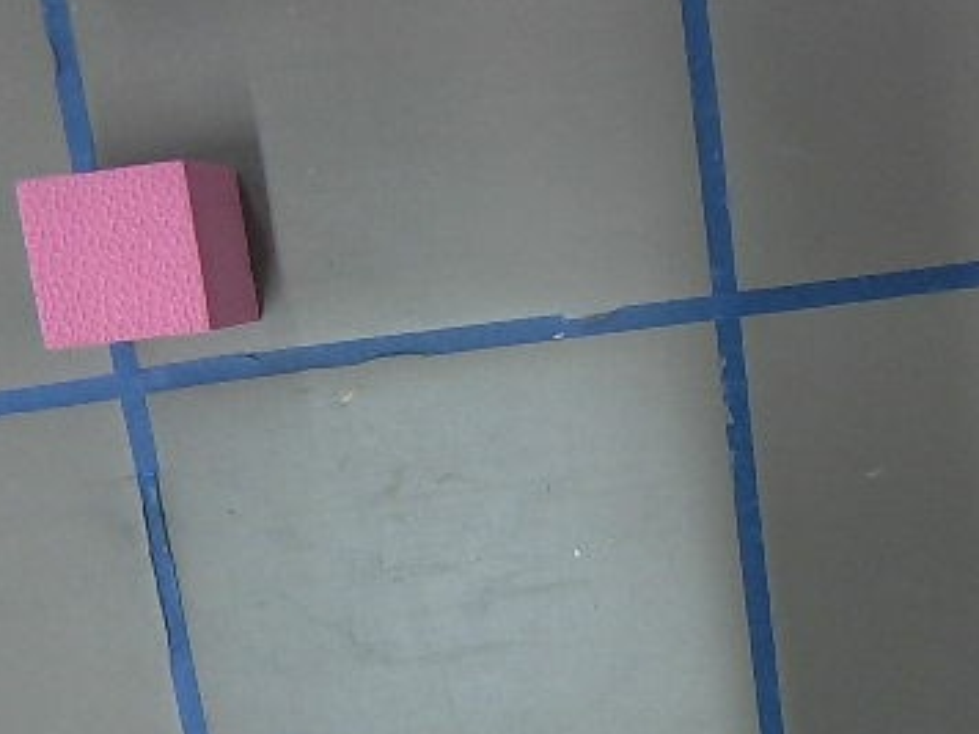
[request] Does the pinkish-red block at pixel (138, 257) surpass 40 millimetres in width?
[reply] yep
